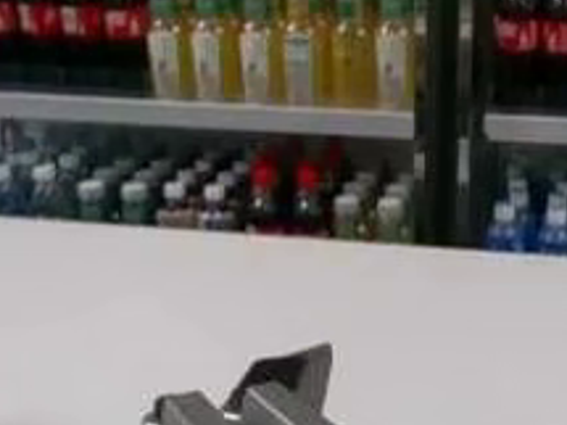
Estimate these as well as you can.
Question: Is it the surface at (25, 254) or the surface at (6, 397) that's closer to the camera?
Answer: The surface at (6, 397).

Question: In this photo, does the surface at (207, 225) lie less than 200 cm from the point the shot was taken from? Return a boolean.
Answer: True

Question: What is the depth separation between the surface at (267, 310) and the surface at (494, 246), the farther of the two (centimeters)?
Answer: 78.8 cm.

